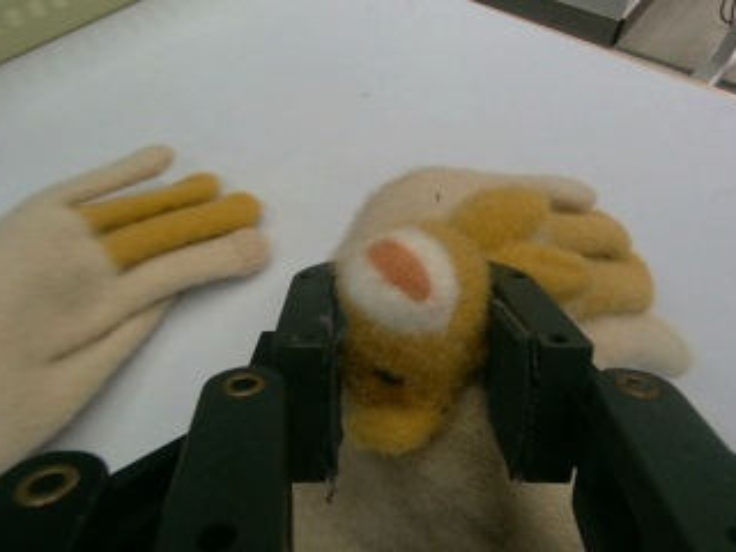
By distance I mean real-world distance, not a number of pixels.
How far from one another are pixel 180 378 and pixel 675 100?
297mm

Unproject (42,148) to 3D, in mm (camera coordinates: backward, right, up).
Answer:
(-263, -174, 68)

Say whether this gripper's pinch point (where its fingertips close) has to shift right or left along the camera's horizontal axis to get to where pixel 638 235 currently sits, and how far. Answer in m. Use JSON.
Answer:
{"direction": "right", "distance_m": 0.113}

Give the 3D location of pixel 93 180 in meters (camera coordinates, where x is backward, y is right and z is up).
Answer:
(-0.208, -0.115, 0.040)

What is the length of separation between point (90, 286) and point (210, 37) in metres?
0.21

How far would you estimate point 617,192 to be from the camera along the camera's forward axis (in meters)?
0.24

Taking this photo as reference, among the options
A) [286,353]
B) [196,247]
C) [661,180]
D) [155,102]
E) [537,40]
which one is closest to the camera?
[286,353]

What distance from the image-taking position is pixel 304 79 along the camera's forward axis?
0.975ft

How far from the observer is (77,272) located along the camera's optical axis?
0.18 m

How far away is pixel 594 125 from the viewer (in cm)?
26.9

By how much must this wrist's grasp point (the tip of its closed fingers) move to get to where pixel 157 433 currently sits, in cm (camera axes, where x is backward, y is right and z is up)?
(-6.1, -8.2, -4.7)

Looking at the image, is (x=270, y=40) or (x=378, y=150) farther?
(x=270, y=40)

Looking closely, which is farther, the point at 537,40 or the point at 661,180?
the point at 537,40

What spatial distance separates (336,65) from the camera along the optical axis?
12.04 inches

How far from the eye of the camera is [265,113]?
10.94 inches

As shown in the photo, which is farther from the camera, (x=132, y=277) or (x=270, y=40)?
(x=270, y=40)

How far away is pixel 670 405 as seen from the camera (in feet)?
0.22

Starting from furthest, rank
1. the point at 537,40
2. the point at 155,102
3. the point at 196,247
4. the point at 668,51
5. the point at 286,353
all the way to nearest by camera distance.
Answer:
the point at 668,51, the point at 537,40, the point at 155,102, the point at 196,247, the point at 286,353

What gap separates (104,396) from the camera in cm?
18.2

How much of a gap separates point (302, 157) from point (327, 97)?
52mm

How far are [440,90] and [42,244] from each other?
217 mm

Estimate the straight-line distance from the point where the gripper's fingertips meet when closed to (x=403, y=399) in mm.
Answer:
26

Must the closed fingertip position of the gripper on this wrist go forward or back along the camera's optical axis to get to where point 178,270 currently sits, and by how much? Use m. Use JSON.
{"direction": "forward", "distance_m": 0.086}

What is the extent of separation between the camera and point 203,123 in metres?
0.27

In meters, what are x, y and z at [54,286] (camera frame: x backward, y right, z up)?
(-0.175, -0.111, -0.004)

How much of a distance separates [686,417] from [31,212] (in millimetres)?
214

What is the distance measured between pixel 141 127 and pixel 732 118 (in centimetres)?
32.5
